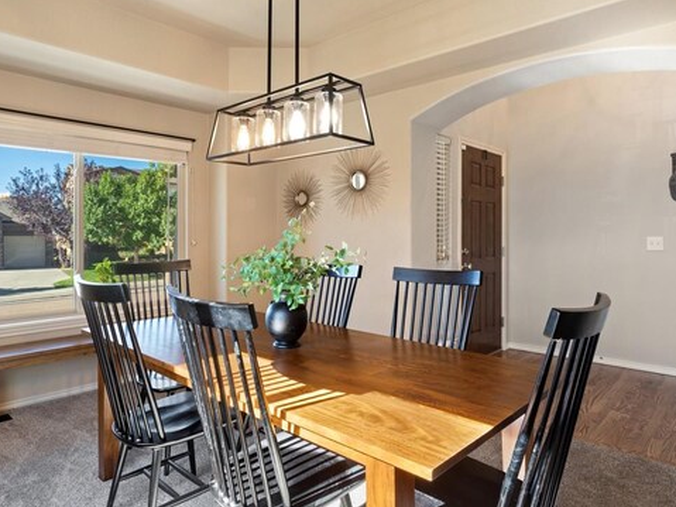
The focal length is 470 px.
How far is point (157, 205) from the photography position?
162 inches

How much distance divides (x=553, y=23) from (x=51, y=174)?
3550 millimetres

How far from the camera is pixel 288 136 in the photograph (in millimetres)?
2007

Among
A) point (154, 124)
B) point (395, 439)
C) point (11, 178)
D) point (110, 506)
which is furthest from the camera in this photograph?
point (154, 124)

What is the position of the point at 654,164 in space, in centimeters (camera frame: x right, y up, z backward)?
(284, 80, -429)

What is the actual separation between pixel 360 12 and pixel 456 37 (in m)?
0.69

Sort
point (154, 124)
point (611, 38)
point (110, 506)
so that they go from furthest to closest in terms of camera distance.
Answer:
point (154, 124) > point (611, 38) > point (110, 506)

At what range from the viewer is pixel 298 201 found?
4.41m

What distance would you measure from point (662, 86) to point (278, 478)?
15.4ft

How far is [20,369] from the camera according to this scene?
333 centimetres

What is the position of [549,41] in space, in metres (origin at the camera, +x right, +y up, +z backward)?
(1.23, 1.24, -2.75)

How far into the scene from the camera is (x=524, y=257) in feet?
16.8

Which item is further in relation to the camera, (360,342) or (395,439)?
(360,342)

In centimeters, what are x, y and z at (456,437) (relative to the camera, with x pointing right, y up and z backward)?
(29, -46, -119)

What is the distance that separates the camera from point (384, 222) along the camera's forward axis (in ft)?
12.6

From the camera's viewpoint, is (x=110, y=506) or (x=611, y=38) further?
(x=611, y=38)

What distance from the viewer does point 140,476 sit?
7.91ft

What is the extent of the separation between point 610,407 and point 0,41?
15.3ft

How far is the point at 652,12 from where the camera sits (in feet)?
7.87

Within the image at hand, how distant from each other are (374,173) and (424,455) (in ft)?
9.85

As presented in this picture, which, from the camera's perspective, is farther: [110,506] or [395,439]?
[110,506]

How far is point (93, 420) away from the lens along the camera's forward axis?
3114mm

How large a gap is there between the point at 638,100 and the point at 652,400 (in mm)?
2633
